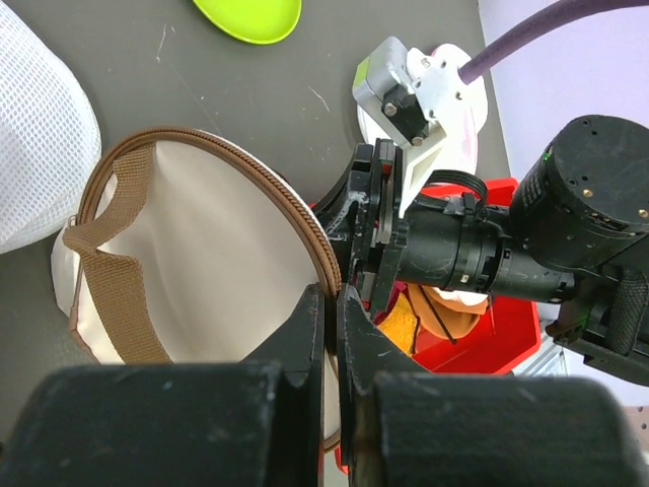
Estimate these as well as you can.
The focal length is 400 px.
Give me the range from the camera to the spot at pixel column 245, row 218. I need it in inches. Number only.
5.8

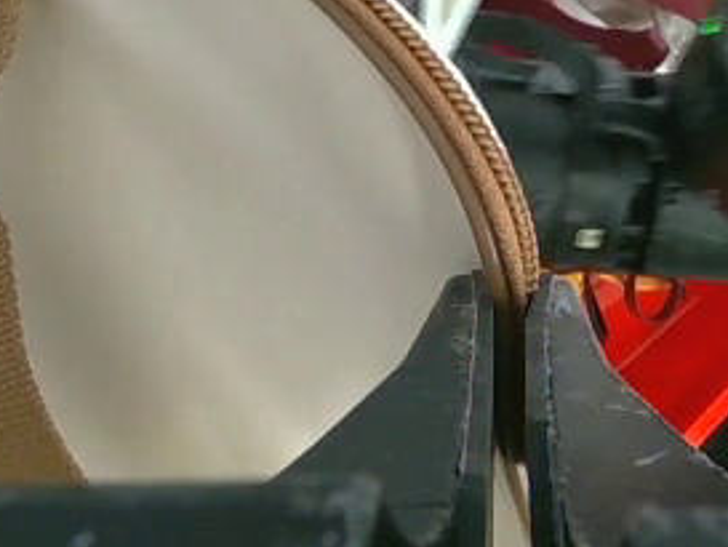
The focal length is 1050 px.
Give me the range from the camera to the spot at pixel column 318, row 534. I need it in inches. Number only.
1.4

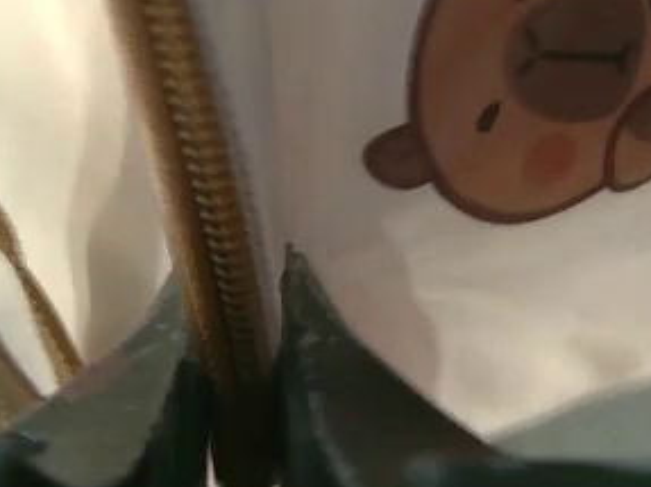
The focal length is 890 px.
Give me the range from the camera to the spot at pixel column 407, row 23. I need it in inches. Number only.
5.9

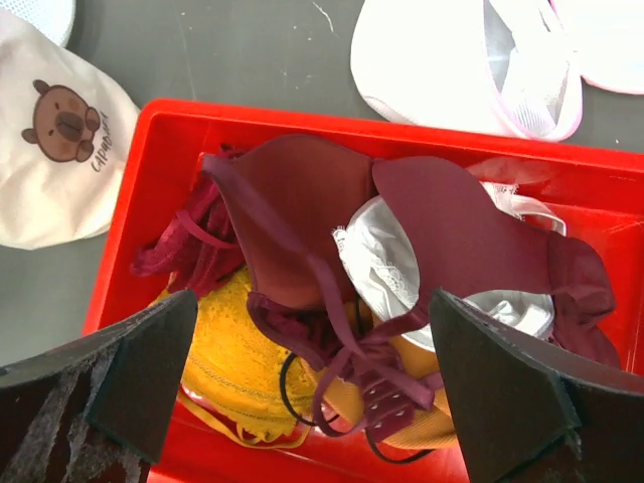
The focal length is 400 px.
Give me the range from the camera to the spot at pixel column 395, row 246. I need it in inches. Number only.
10.0

